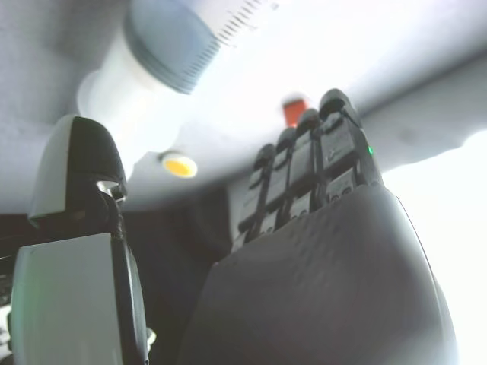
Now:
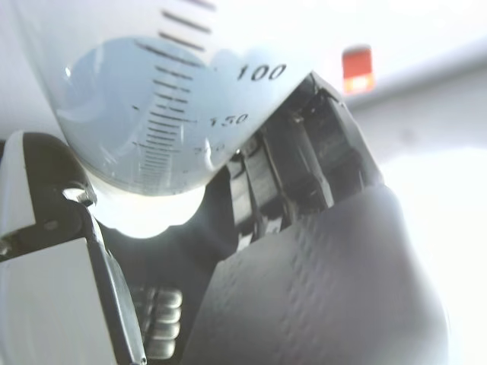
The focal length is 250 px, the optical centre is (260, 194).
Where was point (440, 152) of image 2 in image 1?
[383, 167]
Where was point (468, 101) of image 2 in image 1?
[395, 123]
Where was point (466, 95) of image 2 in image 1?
[392, 118]
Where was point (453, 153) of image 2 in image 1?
[393, 167]
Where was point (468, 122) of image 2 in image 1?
[399, 140]
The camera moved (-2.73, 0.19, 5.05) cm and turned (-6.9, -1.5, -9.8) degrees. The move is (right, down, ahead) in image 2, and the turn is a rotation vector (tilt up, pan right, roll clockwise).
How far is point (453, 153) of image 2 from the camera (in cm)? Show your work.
In image 1: (393, 167)
Lens distortion: small
With the camera's turn undone = (393, 167) rotated by (6.9, 1.5, 9.8) degrees = (409, 160)
Disparity in x = 409 - 453 = -44 px
Pixels from centre = 409 - 260 = 149 px
Depth = (focal length × move right - pixels from centre × move ahead) / disparity = (250 × (-2.73) - 149 × 5.05) / (-44) = (-682.5 - 752.45) / (-44) = -1434.95 / (-44) = 32.6 cm
